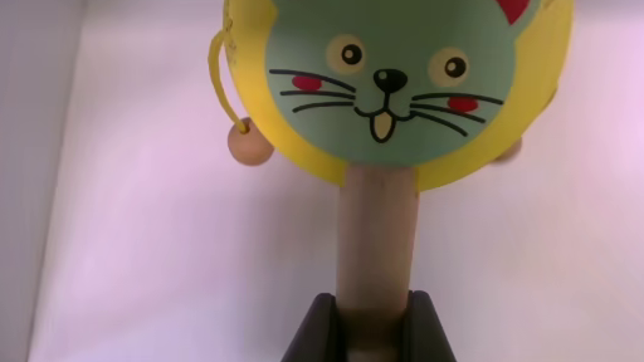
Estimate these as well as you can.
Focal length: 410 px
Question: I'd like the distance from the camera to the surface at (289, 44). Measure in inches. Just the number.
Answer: 2.5

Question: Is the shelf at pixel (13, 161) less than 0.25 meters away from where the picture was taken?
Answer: Yes

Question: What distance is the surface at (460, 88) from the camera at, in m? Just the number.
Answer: 0.063

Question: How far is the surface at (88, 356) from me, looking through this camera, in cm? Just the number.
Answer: 15.0

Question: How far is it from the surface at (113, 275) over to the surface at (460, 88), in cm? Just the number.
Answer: 14.6

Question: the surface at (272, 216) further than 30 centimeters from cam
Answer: No

